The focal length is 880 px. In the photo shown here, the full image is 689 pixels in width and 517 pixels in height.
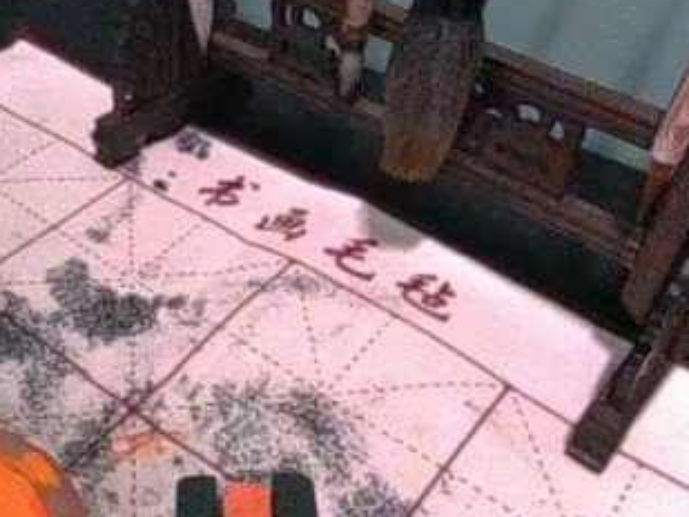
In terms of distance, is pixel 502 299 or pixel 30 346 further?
pixel 502 299

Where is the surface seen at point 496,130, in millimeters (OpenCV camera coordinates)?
(54, -47, 333)

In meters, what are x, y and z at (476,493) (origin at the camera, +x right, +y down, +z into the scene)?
(0.042, 0.077, 0.303)

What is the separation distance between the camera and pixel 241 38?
0.406 meters

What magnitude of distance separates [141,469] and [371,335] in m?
0.103

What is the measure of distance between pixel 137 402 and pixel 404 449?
97 mm

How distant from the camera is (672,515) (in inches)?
12.09

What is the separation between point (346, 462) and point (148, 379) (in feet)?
0.260

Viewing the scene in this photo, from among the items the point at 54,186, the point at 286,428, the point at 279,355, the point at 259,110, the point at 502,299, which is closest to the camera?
the point at 286,428

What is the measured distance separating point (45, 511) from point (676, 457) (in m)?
0.213

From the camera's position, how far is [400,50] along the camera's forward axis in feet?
0.989

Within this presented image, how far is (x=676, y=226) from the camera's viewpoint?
0.298 metres

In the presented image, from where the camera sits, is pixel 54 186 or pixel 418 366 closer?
pixel 418 366

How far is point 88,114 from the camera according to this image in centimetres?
44.7

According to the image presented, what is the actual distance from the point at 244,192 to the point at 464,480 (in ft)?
0.559

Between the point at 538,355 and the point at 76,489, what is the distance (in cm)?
17.9

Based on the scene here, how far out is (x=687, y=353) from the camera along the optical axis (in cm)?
36.1

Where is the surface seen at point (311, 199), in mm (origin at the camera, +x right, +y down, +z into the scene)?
(-16, -27, 409)

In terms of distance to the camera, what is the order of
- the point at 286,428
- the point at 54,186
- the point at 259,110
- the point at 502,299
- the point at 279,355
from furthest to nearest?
the point at 259,110, the point at 54,186, the point at 502,299, the point at 279,355, the point at 286,428

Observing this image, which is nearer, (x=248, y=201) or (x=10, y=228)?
(x=10, y=228)

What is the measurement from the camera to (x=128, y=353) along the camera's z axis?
0.334 metres

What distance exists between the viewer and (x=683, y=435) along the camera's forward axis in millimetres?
331

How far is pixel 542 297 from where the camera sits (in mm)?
375
